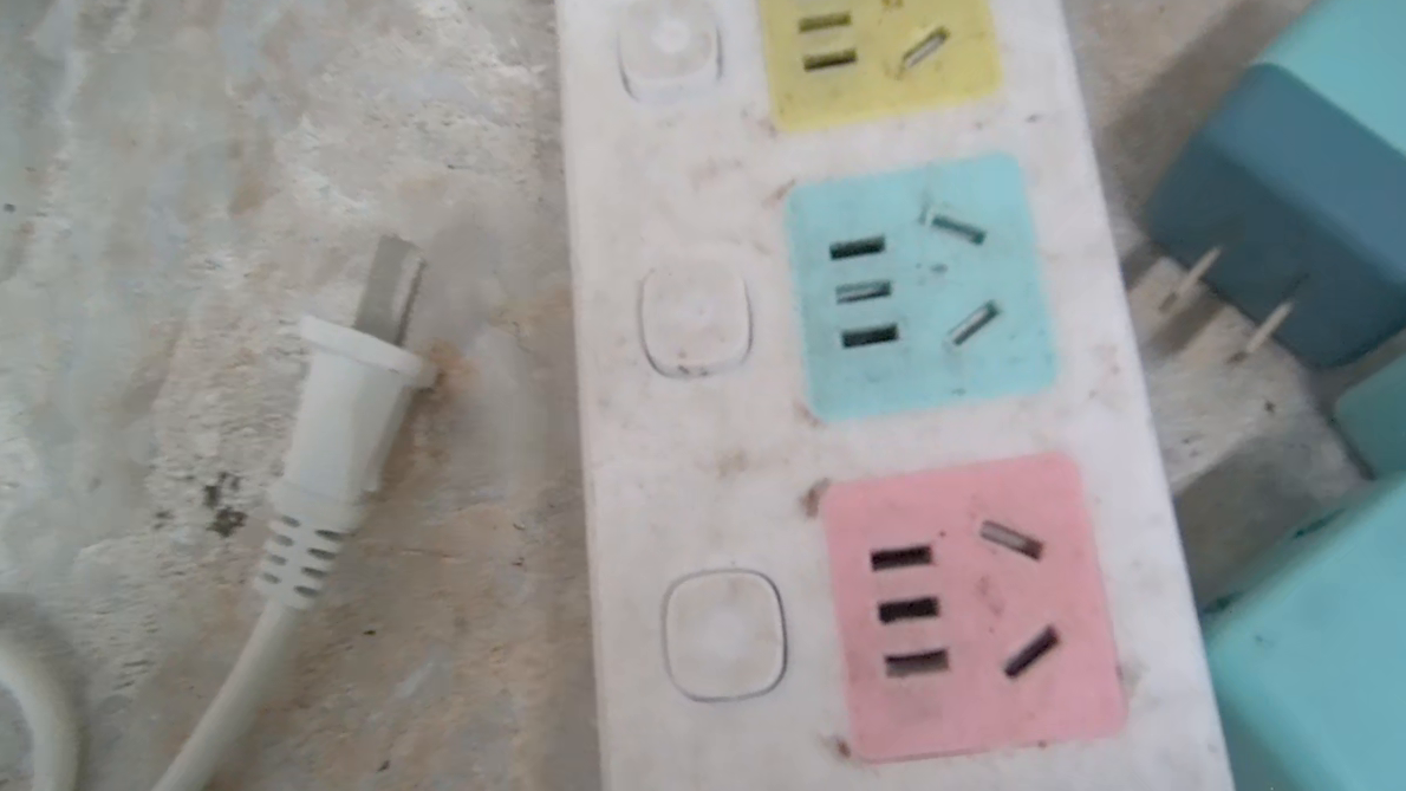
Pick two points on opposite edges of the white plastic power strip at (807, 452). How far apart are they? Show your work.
Real size ≈ 7.8 cm
Edges: (585, 465), (1153, 432)
Size in pixels = √((1153 - 585)² + (465 - 432)²) = 569 px
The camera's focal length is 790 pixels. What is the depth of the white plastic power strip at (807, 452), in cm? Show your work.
Distance = focal length · real size / size in pixels = 790 · 7.8 / 569 = 10.8 cm
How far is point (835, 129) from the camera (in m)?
0.12
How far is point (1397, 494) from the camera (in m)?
0.11
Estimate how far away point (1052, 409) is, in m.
0.11
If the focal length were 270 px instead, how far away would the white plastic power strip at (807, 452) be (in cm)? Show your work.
Distance = focal length · real size / size in pixels = 270 · 7.8 / 569 = 3.7 cm
